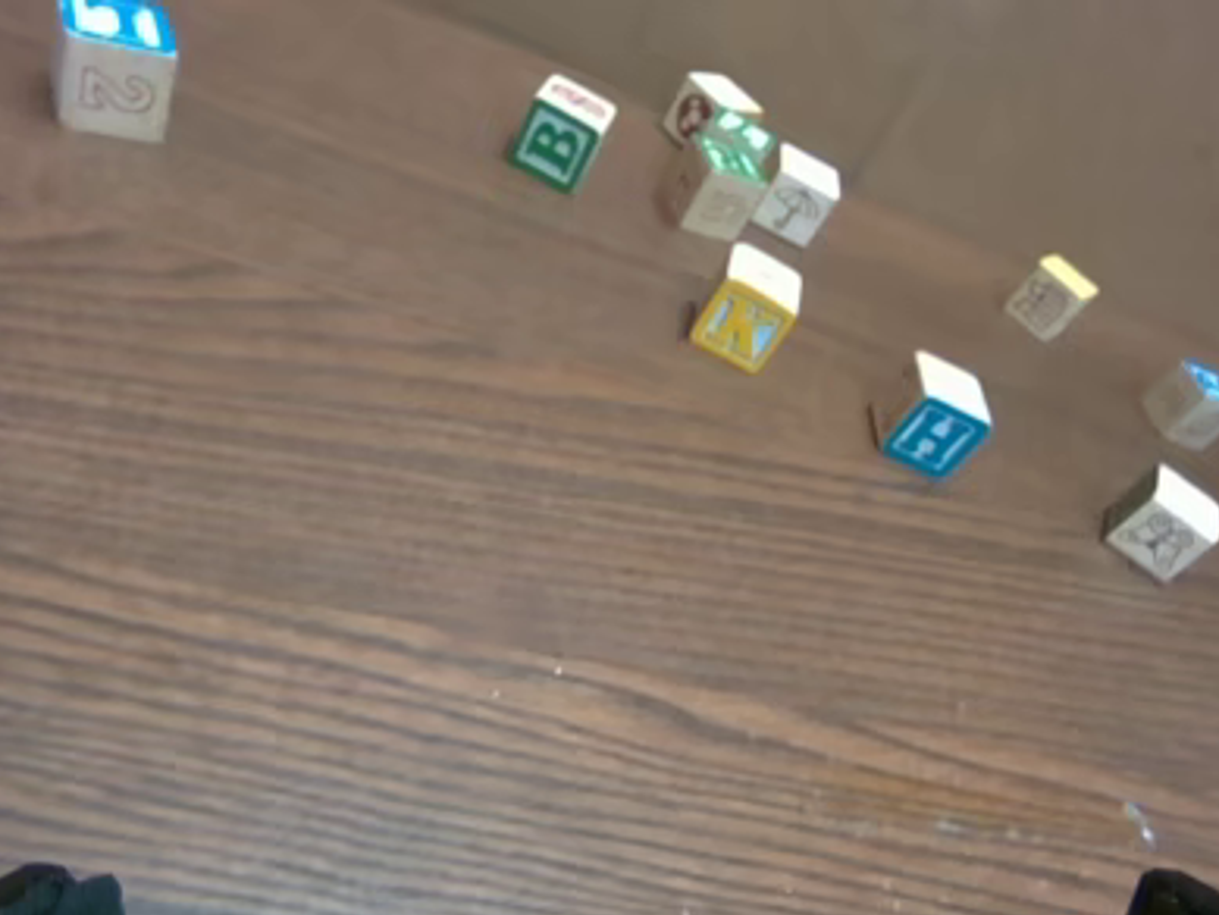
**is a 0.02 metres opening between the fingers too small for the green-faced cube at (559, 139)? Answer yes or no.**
Yes.

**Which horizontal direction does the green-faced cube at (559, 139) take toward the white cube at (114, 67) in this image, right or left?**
left

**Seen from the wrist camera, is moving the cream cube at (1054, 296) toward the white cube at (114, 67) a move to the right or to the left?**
left

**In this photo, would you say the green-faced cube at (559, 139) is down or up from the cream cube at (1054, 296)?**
up

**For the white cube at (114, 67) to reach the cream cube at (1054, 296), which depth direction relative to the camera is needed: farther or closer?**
farther

